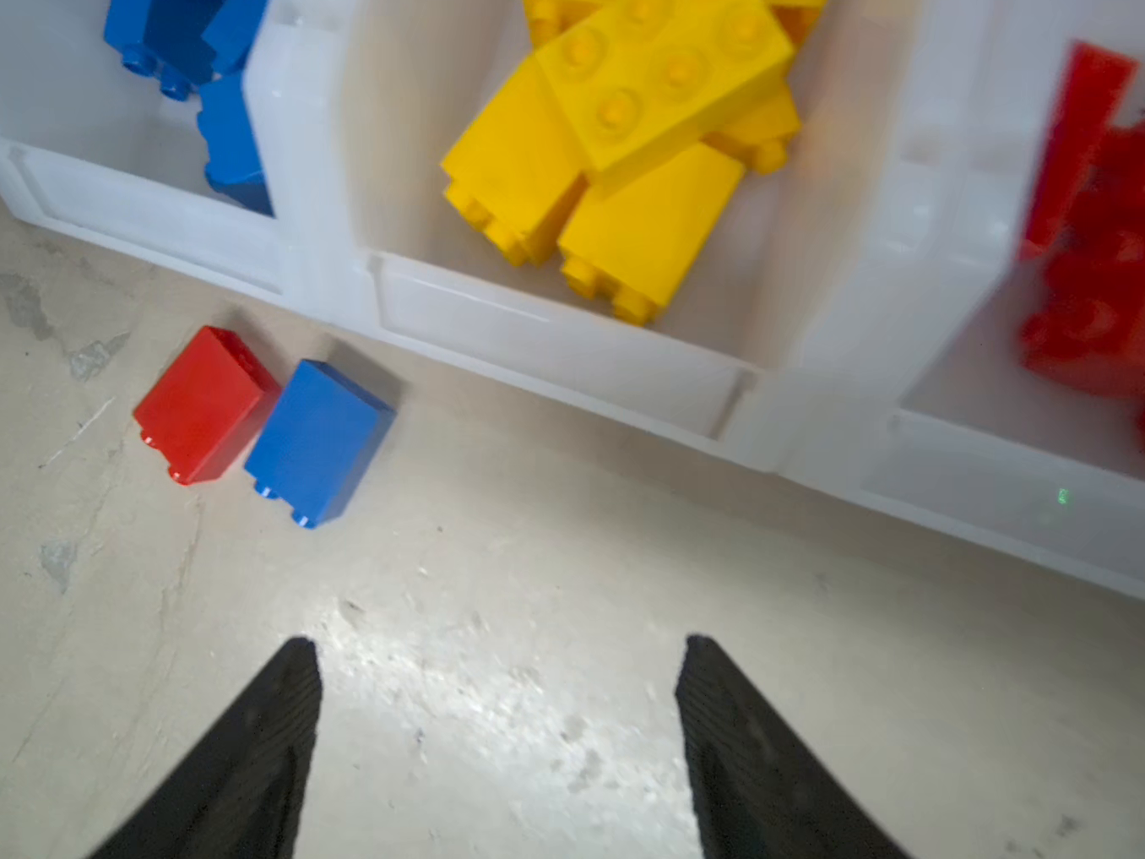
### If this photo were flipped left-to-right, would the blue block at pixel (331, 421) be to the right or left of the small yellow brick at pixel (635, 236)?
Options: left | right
right

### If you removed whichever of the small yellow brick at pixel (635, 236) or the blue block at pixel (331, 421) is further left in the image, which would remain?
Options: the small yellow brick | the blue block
the small yellow brick

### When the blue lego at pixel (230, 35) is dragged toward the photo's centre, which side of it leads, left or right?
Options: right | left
right

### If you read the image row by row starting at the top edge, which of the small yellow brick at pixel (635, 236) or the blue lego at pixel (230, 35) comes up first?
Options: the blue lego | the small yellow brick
the blue lego

